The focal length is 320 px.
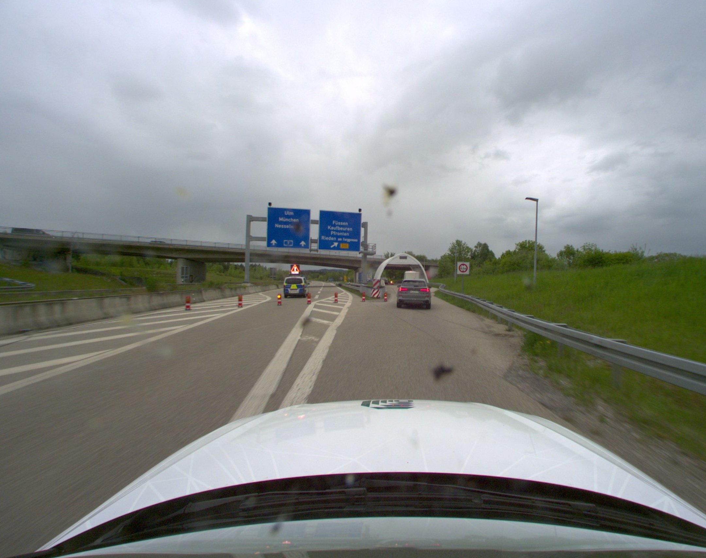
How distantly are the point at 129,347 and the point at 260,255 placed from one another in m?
67.1

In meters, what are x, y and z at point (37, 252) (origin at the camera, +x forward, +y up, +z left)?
(62.21, 4.70, 55.59)

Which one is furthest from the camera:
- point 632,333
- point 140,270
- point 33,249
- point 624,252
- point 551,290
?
point 140,270

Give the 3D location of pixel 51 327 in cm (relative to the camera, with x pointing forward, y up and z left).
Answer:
(1120, -154, 960)

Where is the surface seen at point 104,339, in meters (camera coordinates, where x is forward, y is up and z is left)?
(9.16, -1.58, 6.57)

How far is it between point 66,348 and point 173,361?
3554mm

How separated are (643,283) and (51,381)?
19.0 m

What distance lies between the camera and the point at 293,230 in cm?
4035

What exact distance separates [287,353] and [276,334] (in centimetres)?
246

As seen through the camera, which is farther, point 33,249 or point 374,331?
point 33,249

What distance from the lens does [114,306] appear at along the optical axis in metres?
14.6

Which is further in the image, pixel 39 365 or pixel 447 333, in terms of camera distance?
pixel 447 333

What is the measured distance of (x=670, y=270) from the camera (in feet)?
46.5

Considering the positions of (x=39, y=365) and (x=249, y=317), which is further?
(x=249, y=317)

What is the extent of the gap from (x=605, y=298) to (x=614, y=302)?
134 centimetres

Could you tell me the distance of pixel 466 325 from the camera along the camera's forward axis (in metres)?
11.5

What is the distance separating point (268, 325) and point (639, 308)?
39.9 ft

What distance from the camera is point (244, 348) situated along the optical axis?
7.45 metres

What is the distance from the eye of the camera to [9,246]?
5657 cm

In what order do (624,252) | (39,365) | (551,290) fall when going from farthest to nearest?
(624,252) > (551,290) > (39,365)

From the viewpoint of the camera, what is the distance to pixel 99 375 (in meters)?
5.61

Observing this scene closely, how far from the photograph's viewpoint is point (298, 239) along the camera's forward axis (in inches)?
1590

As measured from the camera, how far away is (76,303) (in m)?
12.5
